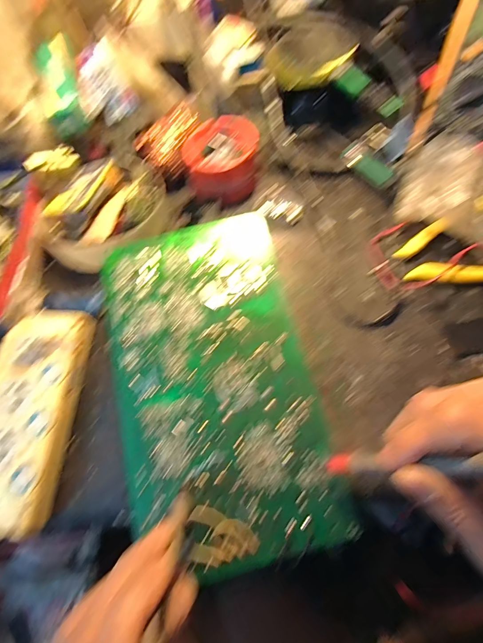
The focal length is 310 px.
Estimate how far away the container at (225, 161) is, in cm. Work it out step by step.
Opposite edges: (223, 115), (223, 208)
Actual size ≈ 11.1 cm
Apparent size = 208 - 115 = 93 px
Distance from the camera = focal length × actual size / apparent size = 310 × 11.1 / 93 = 37.0 cm
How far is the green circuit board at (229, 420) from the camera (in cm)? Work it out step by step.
Opposite edges: (157, 236), (259, 567)
Actual size ≈ 28.7 cm
Apparent size = √((259 - 157)² + (567 - 236)²) = 346 px
Distance from the camera = focal length × actual size / apparent size = 310 × 28.7 / 346 = 25.7 cm
